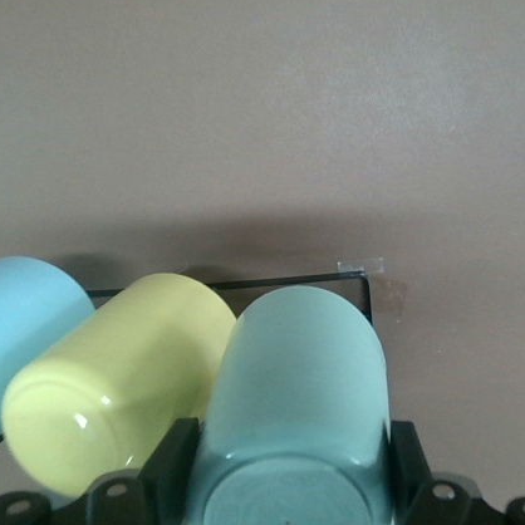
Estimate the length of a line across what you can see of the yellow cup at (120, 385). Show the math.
True size ~ 10.0 cm
Edge pixels: (20, 466), (225, 303)
Apparent size = sqrt((225 - 20)**2 + (466 - 303)**2) = 262 px
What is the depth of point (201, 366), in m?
0.201
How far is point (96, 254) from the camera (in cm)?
31.7
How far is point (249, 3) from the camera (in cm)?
28.6
